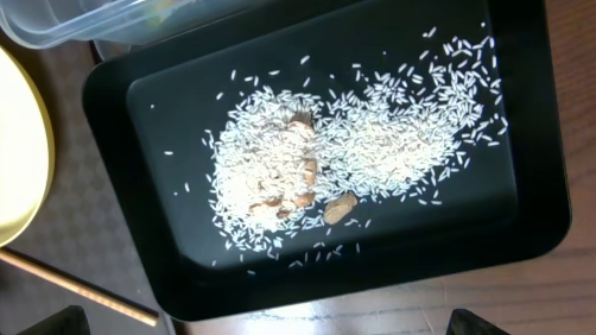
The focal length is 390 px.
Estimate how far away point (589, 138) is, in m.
0.243
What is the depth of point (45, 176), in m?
0.294
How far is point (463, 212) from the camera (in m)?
0.266
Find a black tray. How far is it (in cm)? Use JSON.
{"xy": [499, 223], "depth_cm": 26.4}
